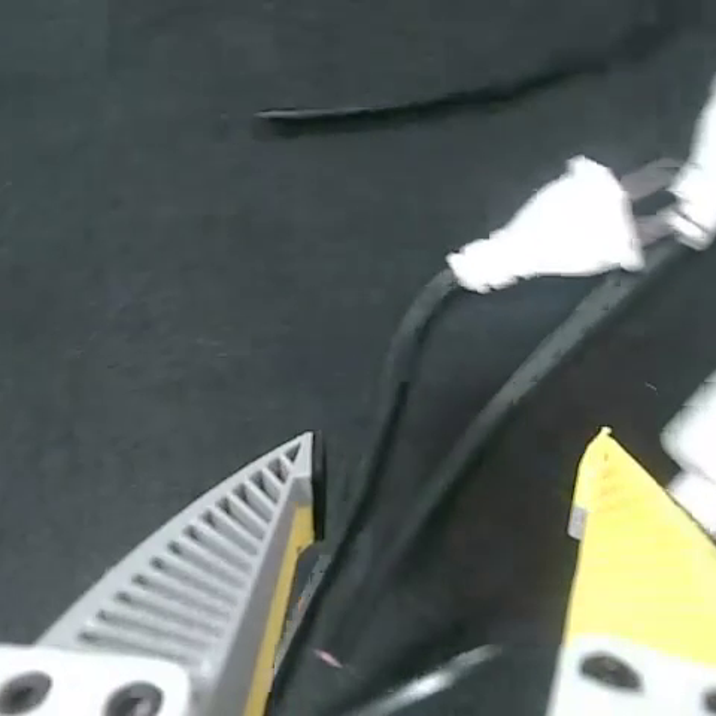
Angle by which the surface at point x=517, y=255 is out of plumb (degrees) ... 64°
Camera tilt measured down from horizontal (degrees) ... 83°
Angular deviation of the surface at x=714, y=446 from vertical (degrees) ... 64°
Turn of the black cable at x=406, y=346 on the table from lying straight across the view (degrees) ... 67°
